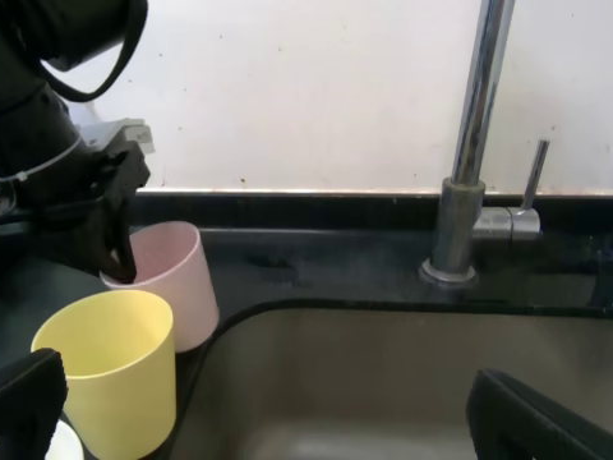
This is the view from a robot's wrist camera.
Coming at the yellow cup at (x=107, y=332) from the side opposite the gripper: is that from the left or right in the image?
[A] left
[B] right
A
If this image were rotated 180 degrees, on which side of the tap at (x=468, y=222) would the pink cup at (x=167, y=247) be, left or right?
[A] left
[B] right
B
Does `assert z(the yellow cup at (x=107, y=332)) <= z(the tap at (x=468, y=222))` pass, with z the distance along the camera's optical axis?
[A] yes
[B] no
A
Would a student be correct in claiming the camera is closer to the yellow cup at (x=107, y=332) than to the tap at (x=468, y=222)?
[A] yes
[B] no
A
To stack the pink cup at (x=167, y=247) on top of the tap at (x=468, y=222), which way across the picture must the pink cup at (x=167, y=247) be moved, left or right?
[A] left
[B] right
B
